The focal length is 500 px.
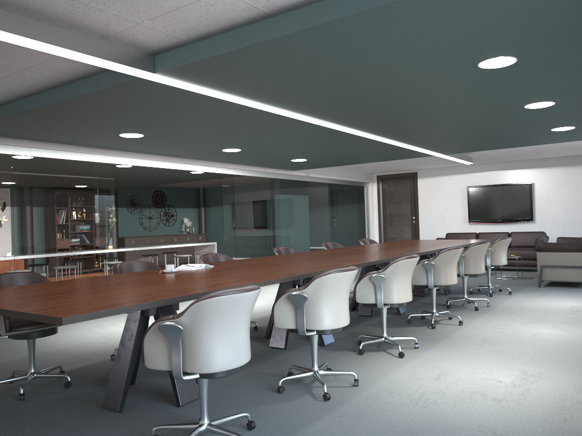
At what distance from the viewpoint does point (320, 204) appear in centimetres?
1056

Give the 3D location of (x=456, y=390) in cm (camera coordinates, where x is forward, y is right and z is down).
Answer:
(303, 99, 104)

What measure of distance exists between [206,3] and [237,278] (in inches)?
62.5

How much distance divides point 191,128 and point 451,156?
4.78m

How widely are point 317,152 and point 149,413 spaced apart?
4.91 m

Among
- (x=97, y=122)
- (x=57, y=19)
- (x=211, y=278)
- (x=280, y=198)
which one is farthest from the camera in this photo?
(x=280, y=198)

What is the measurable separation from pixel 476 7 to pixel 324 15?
719mm

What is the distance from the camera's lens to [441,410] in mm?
2726

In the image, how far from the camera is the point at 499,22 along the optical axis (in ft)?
8.47

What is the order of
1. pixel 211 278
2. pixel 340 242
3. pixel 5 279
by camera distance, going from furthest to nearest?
1. pixel 340 242
2. pixel 5 279
3. pixel 211 278

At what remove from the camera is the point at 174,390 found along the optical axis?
9.58ft

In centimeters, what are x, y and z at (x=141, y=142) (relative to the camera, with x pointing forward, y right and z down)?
(581, -173, -87)

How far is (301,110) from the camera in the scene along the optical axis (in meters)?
4.44

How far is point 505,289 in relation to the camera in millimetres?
7124

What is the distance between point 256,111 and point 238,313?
102 inches

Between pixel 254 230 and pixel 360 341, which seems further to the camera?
pixel 254 230

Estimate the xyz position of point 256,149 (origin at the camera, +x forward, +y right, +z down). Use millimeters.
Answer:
(6629, -460, -908)

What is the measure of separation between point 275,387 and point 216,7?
2276 mm

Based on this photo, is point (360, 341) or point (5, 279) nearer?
point (5, 279)

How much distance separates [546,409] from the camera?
2.70 meters

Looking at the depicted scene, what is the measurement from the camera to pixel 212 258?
16.7 feet

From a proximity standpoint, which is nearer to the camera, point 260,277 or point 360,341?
point 260,277

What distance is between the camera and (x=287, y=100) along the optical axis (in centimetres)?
405
